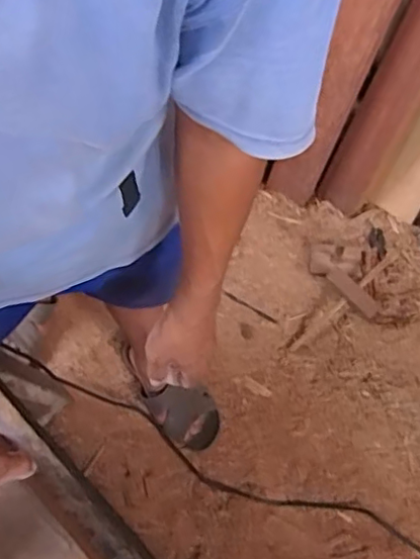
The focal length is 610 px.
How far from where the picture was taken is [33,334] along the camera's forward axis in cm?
127.4

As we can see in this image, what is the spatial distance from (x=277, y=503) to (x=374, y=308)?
451 mm

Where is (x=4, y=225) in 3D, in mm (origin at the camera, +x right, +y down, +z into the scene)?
(-132, -34, 401)

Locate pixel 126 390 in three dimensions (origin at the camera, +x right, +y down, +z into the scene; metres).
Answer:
(-0.176, 0.235, 1.281)

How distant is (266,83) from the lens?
1.185 ft

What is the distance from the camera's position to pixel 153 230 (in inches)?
26.26

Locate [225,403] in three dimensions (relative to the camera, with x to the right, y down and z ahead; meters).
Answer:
(0.033, 0.266, 1.289)

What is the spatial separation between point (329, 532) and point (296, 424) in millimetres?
224

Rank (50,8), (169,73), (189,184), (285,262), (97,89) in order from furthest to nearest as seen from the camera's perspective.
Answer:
(285,262), (189,184), (169,73), (97,89), (50,8)

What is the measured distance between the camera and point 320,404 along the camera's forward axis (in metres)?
1.271

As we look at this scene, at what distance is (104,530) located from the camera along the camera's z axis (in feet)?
2.147

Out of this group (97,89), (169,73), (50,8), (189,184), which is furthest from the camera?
(189,184)

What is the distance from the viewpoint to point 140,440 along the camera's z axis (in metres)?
1.256

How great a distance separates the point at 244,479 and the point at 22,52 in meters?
1.099

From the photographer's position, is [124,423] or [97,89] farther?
[124,423]

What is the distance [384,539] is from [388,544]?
0.012m

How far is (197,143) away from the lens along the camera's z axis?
1.556 ft

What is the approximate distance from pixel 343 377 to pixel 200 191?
874mm

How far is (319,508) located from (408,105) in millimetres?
844

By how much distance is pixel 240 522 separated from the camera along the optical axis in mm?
1204

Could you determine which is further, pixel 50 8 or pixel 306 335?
pixel 306 335

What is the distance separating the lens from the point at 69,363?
50.01 inches

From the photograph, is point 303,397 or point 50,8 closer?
point 50,8
